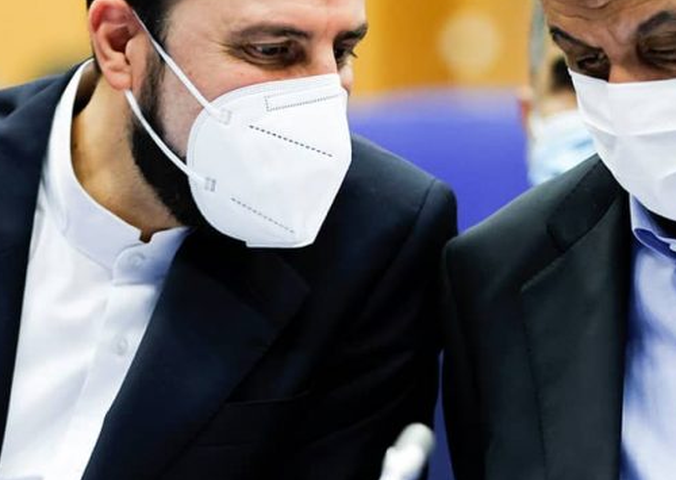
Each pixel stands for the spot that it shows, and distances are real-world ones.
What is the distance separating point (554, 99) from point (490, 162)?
1391 millimetres

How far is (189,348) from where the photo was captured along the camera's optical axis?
4.91 metres

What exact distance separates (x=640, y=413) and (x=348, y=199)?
659 millimetres

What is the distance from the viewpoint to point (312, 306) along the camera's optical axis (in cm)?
503

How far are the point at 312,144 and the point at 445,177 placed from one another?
238 centimetres

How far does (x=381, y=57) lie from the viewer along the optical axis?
53.9ft

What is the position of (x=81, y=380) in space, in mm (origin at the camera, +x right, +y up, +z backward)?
(-313, -172, -5007)

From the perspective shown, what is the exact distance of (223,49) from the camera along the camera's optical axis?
16.3 feet

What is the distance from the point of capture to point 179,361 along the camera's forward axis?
489cm

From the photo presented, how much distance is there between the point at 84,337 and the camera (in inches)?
199

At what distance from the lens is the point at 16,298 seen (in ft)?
16.4

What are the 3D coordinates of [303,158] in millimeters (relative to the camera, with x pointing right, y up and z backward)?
(-41, 97, -4894)

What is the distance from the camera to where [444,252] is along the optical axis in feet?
16.5

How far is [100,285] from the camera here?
5.10m

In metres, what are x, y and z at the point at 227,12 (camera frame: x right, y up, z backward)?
(-0.13, 0.27, -4.94)

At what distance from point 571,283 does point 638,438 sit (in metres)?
0.25

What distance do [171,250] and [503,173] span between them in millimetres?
2262

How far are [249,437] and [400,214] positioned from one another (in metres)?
0.43
